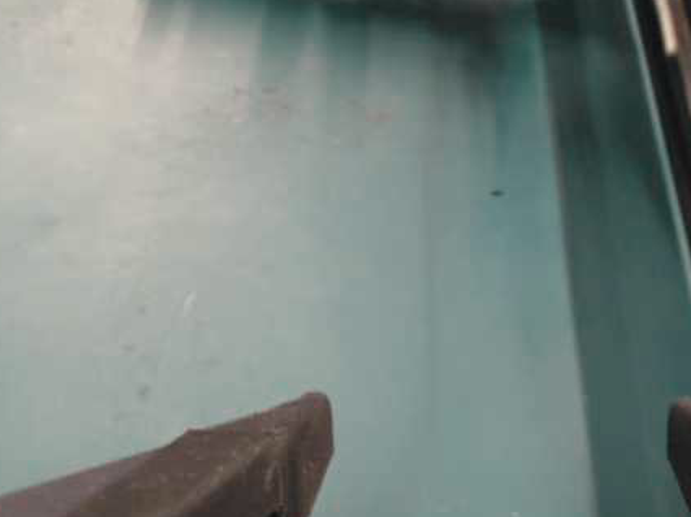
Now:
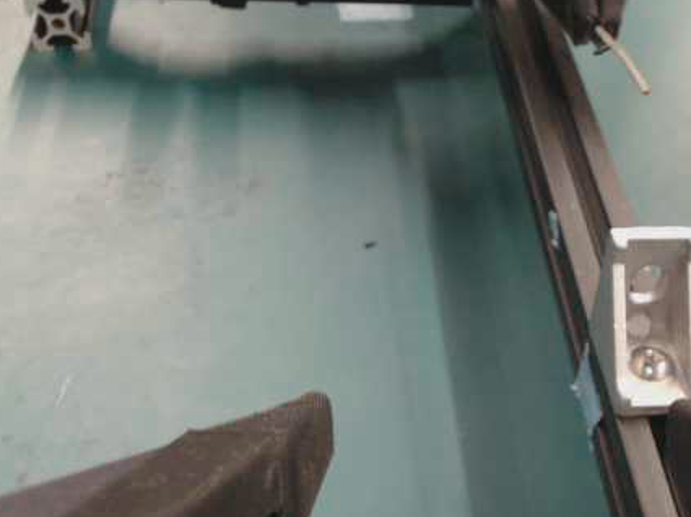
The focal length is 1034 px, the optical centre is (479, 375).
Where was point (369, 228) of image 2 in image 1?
[497, 176]
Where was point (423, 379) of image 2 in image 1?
[548, 337]
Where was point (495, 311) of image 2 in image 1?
[622, 275]
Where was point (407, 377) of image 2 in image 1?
[531, 334]
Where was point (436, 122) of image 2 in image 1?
[568, 73]
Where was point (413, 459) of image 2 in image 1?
[536, 418]
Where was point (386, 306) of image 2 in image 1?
[512, 257]
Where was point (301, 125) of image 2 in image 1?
[431, 60]
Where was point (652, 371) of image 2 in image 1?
out of view
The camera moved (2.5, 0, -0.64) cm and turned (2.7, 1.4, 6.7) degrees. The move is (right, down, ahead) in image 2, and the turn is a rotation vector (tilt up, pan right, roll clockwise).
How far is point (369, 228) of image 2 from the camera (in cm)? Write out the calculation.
Match in image 1: (497, 176)
Lens distortion: small
Corrected for the turn = (497, 176) rotated by (-2.7, -1.4, -6.7) degrees = (451, 227)
Disparity in x = 451 − 369 = 82 px
Pixels from centre = 451 − 479 = -28 px
Depth = (focal length × move right − pixels from centre × move ahead) / disparity = (1034 × 2.5 − (-28) × (-0.64)) / 82 = (2585 − 17.92) / 82 = 2567.08 / 82 = 31.3 cm
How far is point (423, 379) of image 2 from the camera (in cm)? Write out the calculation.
Match in image 1: (548, 337)
Lens distortion: small
Corrected for the turn = (548, 337) rotated by (-2.7, -1.4, -6.7) degrees = (521, 379)
Disparity in x = 521 − 423 = 98 px
Pixels from centre = 521 − 479 = 42 px
Depth = (focal length × move right − pixels from centre × move ahead) / disparity = (1034 × 2.5 − 42 × (-0.64)) / 98 = (2585 − (-26.88)) / 98 = 2611.88 / 98 = 26.7 cm
